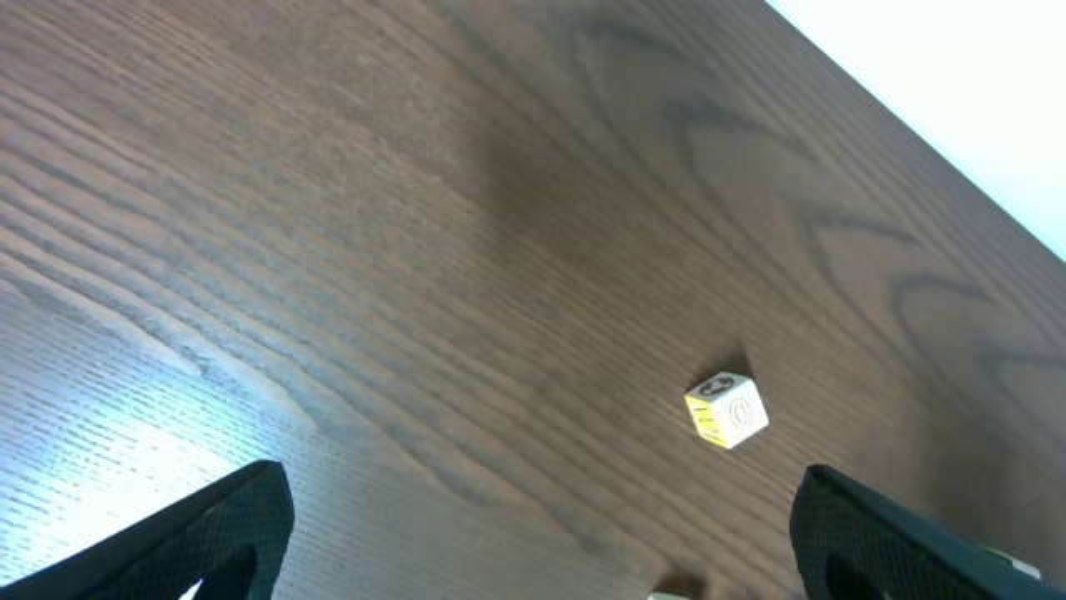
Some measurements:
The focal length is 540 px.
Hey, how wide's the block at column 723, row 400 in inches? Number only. 1.7
